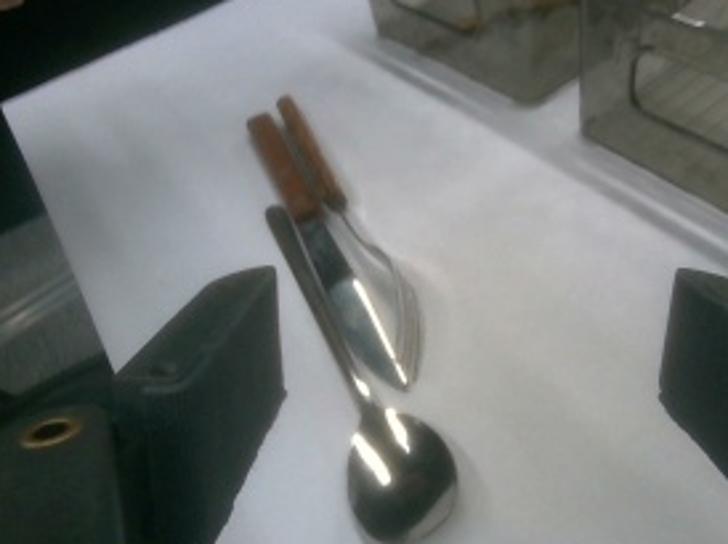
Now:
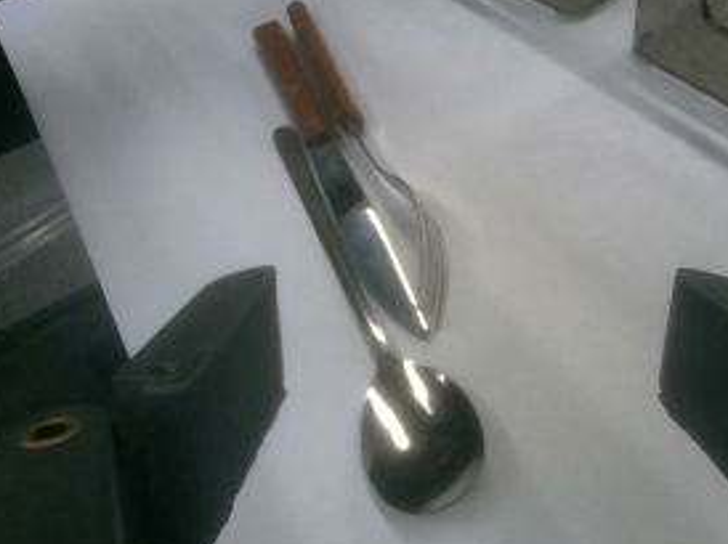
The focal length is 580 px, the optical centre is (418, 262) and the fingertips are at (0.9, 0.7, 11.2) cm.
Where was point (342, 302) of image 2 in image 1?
[329, 360]
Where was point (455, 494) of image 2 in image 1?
[432, 524]
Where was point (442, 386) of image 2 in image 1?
[419, 430]
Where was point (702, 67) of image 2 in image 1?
[638, 146]
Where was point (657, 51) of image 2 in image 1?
[600, 133]
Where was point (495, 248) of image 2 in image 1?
[465, 307]
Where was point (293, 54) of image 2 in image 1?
[283, 142]
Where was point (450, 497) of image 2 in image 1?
[427, 527]
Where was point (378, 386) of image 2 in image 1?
[363, 432]
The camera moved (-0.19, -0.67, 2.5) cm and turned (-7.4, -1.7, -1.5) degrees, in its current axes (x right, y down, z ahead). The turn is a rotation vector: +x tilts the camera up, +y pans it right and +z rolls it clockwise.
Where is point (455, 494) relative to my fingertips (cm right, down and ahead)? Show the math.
In image 1: (432, 524)
Lens distortion: small
Without the rotation = (432, 524) rotated by (7.4, 1.7, 1.5) degrees = (443, 439)
Disparity in y = 439 − 494 = -55 px
Pixels from centre = 439 − 262 = 177 px
Depth = (focal length × move down − pixels from centre × move ahead) ÷ disparity = (580 × (-0.67) − 177 × 2.5) ÷ (-55) = (-388.6 − 442.5) ÷ (-55) = -831.1 ÷ (-55) = 15.1 cm
Right of the camera = (x − centre x) × depth ÷ focal length = (455 − 418) × 15.1 ÷ 580 = 1.0 cm
Down from the camera = (y − centre y) × depth ÷ focal length = (494 − 262) × 15.1 ÷ 580 = 6.0 cm
Offset = (right, down, depth) − fingertips = (1.0, 6.0, 15.1) − (0.9, 0.7, 11.2) = (0.1, 5.3, 3.9) cm
Is that point where the fingertips would close? no
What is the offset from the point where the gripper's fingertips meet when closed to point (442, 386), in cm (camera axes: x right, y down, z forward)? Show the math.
In image 1: (419, 430)
Lens distortion: small
Without the rotation = (419, 430) rotated by (7.4, 1.7, 1.5) degrees = (433, 352)
Disparity in y = 352 − 386 = -34 px
Pixels from centre = 352 − 262 = 90 px
Depth = (focal length × move down − pixels from centre × move ahead) ÷ disparity = (580 × (-0.67) − 90 × 2.5) ÷ (-34) = (-388.6 − 225) ÷ (-34) = -613.6 ÷ (-34) = 18.0 cm
Right of the camera = (x − centre x) × depth ÷ focal length = (442 − 418) × 18.0 ÷ 580 = 0.7 cm
Down from the camera = (y − centre y) × depth ÷ focal length = (386 − 262) × 18.0 ÷ 580 = 3.8 cm
Offset = (right, down, depth) − fingertips = (0.7, 3.8, 18.0) − (0.9, 0.7, 11.2) = (-0.2, 3.1, 6.8) cm
Is that point where the fingertips would close? no
